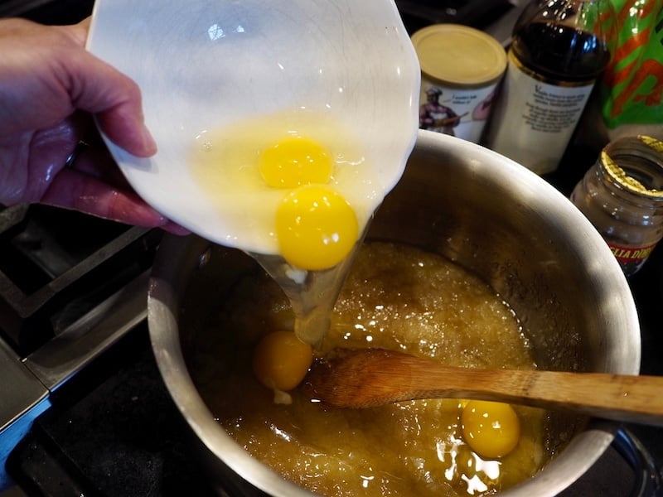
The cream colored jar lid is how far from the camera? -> 81.0 cm
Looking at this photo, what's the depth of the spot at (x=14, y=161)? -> 65.6 cm
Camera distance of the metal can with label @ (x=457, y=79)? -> 78.2 cm
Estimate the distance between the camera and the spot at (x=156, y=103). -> 64.1 cm
